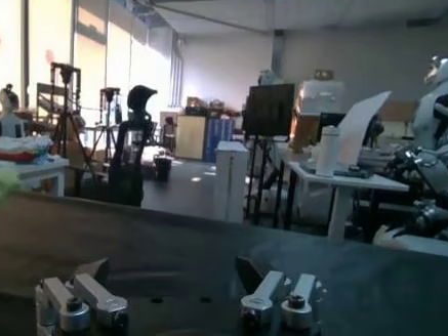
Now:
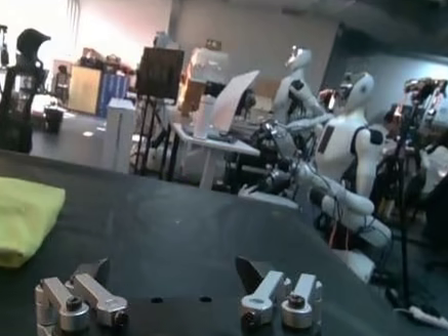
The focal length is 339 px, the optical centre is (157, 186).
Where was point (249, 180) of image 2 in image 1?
[390, 221]
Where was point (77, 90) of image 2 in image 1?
[183, 138]
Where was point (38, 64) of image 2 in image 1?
[147, 117]
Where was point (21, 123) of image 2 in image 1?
[132, 174]
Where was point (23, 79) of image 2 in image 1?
[134, 133]
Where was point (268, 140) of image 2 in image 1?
[409, 171]
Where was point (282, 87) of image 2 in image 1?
[423, 107]
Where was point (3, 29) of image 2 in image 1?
[116, 91]
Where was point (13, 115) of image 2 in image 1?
[126, 167]
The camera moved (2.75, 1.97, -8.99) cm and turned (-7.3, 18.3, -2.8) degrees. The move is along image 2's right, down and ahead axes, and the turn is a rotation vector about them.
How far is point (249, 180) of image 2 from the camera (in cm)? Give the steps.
In image 1: (390, 221)
Lens distortion: small
With the camera's turn undone = (390, 221) rotated by (7.3, -18.3, 2.8) degrees = (254, 183)
Shift in x = 254 − 249 = 5 px, too small to triangulate
Estimated depth ≈ 409.9 cm
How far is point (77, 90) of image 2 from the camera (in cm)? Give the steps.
In image 1: (183, 138)
Lens distortion: small
With the camera's turn undone = (183, 138) rotated by (7.3, -18.3, 2.8) degrees = (76, 89)
Shift in x = 76 − 77 = -1 px, too small to triangulate
Estimated depth ≈ 716.1 cm
